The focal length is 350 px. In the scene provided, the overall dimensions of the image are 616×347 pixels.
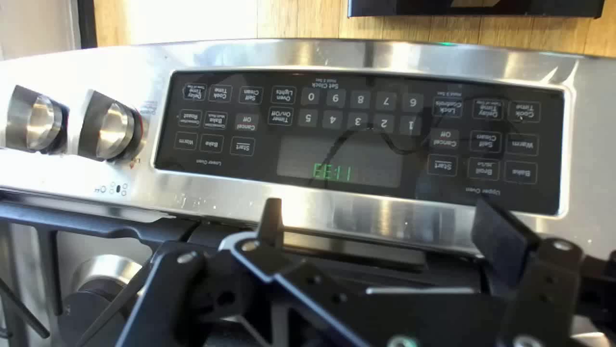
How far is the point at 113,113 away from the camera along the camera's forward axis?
28.1 centimetres

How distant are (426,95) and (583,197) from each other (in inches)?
4.66

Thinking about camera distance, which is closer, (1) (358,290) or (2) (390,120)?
(1) (358,290)

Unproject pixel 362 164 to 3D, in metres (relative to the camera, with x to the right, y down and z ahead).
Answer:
(0.037, -0.007, 0.255)

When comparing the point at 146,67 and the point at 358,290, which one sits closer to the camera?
the point at 358,290

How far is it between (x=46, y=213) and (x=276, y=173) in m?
0.205

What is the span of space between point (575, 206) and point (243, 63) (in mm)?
254

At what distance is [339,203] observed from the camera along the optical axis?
251 mm

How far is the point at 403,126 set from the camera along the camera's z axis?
0.255 m

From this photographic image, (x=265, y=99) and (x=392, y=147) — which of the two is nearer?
(x=392, y=147)

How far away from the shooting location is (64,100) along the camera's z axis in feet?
1.028

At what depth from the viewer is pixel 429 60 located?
255 millimetres

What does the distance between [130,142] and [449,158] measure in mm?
250

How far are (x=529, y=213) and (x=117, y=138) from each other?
305 mm

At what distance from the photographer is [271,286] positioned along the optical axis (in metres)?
0.095

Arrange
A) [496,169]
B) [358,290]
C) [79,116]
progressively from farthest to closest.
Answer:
1. [79,116]
2. [496,169]
3. [358,290]

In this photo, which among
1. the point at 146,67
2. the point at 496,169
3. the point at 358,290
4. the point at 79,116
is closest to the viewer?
the point at 358,290

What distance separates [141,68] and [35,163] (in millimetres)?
127

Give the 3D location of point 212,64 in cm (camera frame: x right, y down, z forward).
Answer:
(-8.0, -9.0, 28.9)

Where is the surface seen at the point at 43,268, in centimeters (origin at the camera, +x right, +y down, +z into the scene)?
(-23.7, 8.3, 31.4)

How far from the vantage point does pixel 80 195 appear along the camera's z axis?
295mm

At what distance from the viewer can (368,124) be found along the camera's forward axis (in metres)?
0.260

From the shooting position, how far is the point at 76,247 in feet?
0.995
